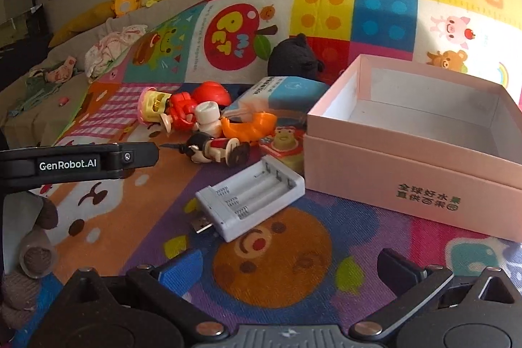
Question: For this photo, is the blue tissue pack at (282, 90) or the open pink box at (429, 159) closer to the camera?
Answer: open pink box

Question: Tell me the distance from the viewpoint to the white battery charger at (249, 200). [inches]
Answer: 8.2

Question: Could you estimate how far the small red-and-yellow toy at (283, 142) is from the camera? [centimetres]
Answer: 24.3

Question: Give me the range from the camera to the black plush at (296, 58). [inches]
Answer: 13.0

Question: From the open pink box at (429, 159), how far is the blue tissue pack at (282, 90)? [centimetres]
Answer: 17.7

